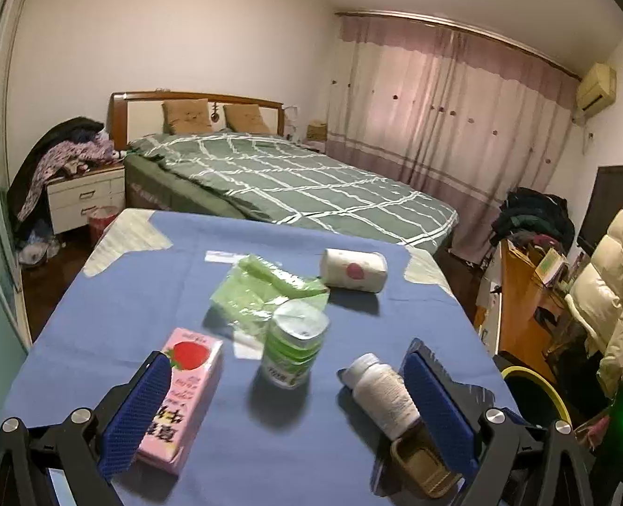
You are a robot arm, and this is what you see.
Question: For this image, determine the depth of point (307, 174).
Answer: About 1.96 metres

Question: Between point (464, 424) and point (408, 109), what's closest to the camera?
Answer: Point (464, 424)

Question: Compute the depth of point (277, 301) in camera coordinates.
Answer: About 0.37 metres

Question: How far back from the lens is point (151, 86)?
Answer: About 1.82 metres

